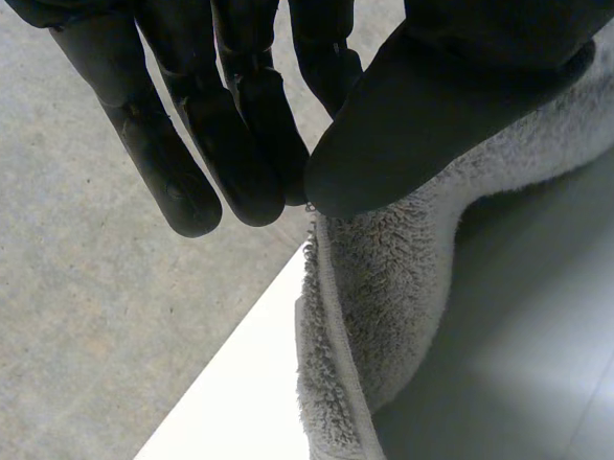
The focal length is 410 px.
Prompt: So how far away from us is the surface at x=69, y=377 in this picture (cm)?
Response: roughly 58.5 cm

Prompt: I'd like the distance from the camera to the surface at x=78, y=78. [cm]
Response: roughly 60.1 cm

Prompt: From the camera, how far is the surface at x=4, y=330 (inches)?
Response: roughly 22.0 in

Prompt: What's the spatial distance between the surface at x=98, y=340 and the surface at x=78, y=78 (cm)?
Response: roughly 38.9 cm

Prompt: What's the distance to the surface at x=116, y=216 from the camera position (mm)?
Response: roughly 613 mm

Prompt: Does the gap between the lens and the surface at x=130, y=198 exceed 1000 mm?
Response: no

